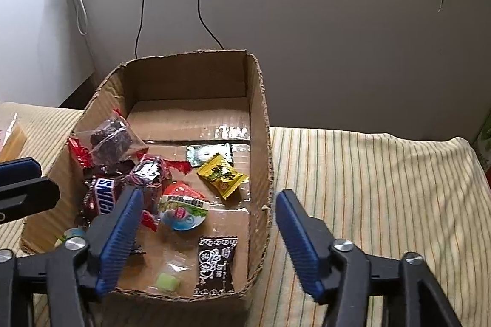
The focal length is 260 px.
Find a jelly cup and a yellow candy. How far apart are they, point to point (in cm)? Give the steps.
Jelly cup: at (182, 210), depth: about 19.2 cm
Yellow candy: at (221, 176), depth: about 22.7 cm
Gap in the image plane: about 3.7 cm
Depth gap = 22.7 - 19.2 = 3.5 cm
Distance = sqrt(gap in the image plane^2 + depth gap^2) = sqrt(3.7^2 + 3.5^2) = 5.1 cm
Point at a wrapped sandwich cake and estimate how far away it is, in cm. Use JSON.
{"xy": [1, 138], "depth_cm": 27.4}
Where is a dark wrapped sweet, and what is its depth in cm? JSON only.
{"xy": [216, 266], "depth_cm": 16.3}
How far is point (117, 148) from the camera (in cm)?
23.3
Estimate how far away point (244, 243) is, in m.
0.184
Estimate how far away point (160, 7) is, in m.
0.535
